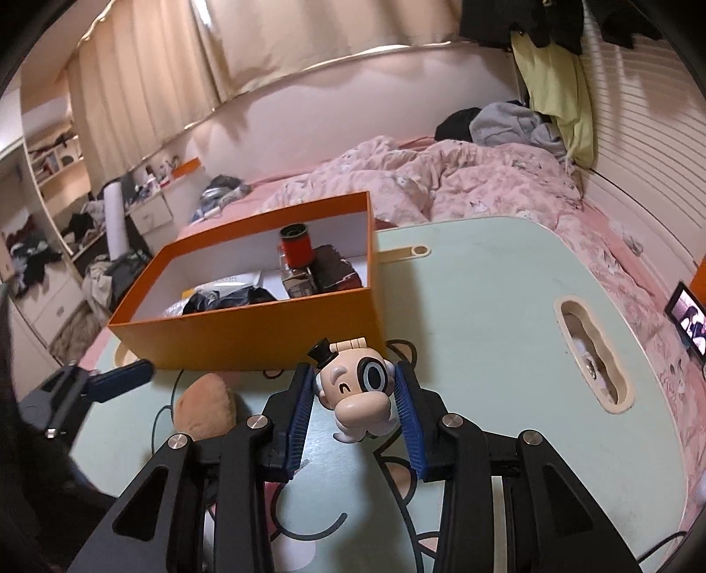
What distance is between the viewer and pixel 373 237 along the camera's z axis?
0.175 metres

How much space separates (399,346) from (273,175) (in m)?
1.513

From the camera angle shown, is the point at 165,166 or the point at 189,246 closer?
the point at 189,246

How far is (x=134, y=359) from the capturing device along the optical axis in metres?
0.232

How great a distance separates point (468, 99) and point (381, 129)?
476 millimetres

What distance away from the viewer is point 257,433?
68 mm

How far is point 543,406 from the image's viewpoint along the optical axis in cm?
12.4

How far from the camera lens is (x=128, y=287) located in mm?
1282

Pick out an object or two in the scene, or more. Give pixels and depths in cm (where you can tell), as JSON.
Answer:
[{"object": "red spool", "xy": [296, 247], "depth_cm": 18.8}, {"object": "mint green table", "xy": [476, 318], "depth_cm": 18.4}, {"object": "phone", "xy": [689, 318]}, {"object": "rumpled quilt", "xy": [442, 181], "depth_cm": 76.8}, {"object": "orange box", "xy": [247, 324], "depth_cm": 14.8}]

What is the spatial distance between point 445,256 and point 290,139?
4.489ft

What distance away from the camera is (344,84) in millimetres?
1017

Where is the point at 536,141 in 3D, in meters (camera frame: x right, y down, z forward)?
(0.682, -0.590, 0.709)

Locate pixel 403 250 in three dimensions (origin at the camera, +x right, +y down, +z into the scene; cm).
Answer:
(5.0, -4.9, 26.0)

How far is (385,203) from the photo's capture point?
20.46 inches

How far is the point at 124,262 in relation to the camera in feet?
4.089

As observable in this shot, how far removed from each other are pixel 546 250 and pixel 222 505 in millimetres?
296

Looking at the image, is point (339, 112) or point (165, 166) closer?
point (339, 112)

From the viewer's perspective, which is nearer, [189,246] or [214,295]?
[214,295]
